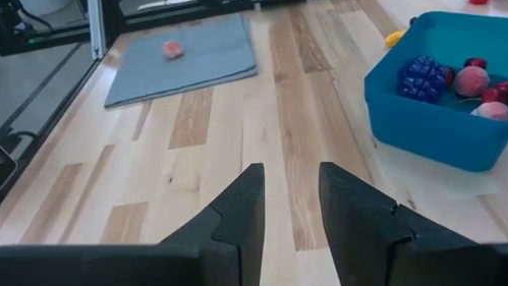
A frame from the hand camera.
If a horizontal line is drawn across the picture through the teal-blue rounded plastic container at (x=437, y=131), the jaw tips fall below it.
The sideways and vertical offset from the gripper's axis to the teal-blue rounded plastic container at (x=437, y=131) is 0.142 m to the right and 0.056 m down.
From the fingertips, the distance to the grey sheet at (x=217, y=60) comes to 0.444 m.
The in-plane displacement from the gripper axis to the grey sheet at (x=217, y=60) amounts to 0.081 m to the left and 0.046 m down.
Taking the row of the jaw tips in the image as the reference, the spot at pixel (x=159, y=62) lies above it.
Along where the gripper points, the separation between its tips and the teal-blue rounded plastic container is 0.165 m.
